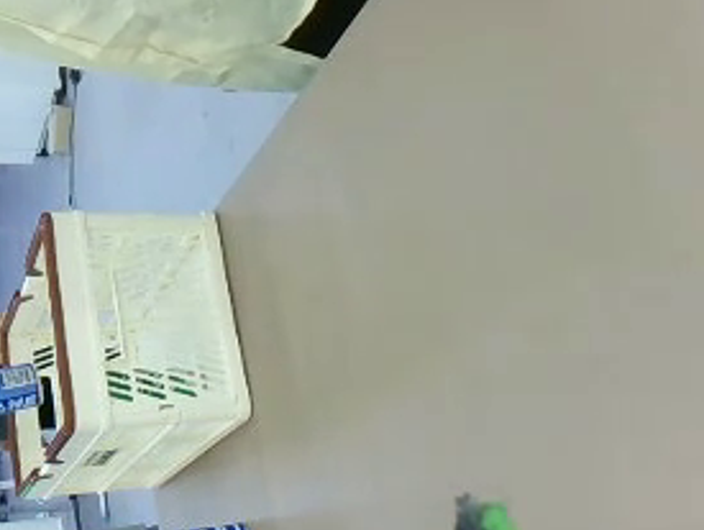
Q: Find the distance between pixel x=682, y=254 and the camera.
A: 0.570 metres.
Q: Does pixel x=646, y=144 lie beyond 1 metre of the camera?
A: No.
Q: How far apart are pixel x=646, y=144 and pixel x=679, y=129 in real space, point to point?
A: 0.036 metres.
